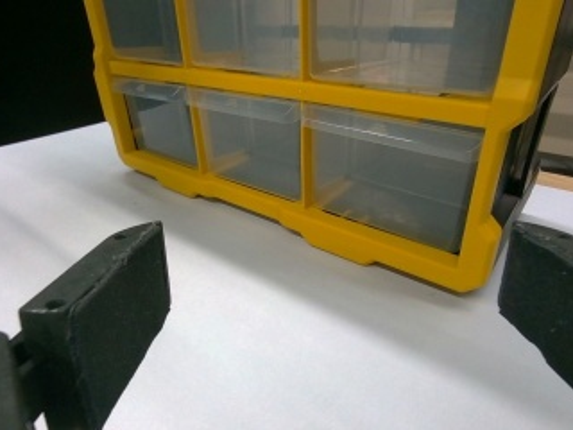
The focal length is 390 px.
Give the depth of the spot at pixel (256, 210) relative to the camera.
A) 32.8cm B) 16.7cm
A

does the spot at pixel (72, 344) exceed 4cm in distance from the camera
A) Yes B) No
A

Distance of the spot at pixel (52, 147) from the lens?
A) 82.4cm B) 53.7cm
B

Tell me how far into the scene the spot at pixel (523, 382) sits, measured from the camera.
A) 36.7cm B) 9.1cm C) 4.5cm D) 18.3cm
D

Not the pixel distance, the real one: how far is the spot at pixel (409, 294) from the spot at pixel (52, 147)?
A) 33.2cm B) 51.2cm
B

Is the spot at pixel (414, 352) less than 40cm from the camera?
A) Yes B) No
A

